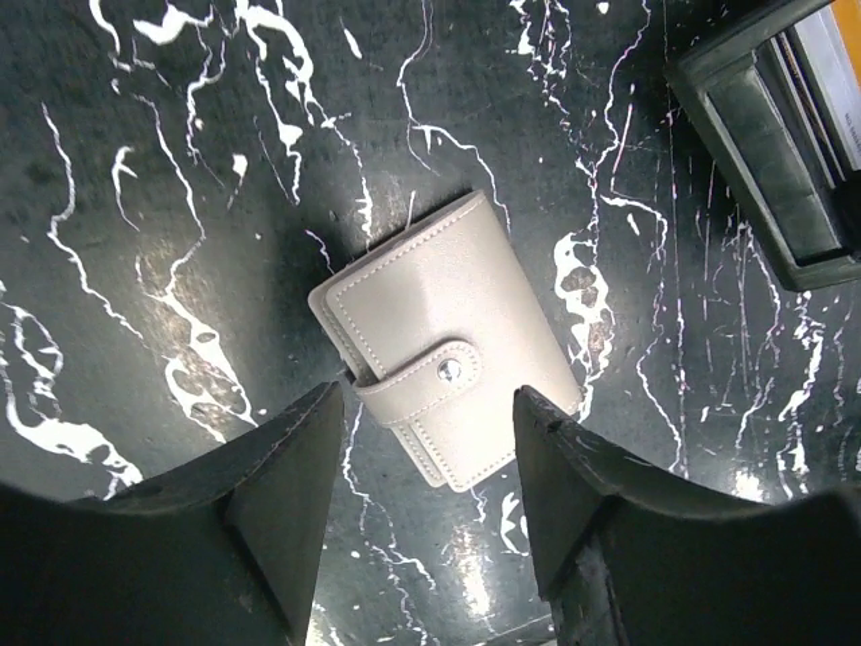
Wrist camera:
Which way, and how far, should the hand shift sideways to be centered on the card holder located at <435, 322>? right by 0.3cm
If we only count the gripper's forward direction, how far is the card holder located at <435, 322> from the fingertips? 5.1cm
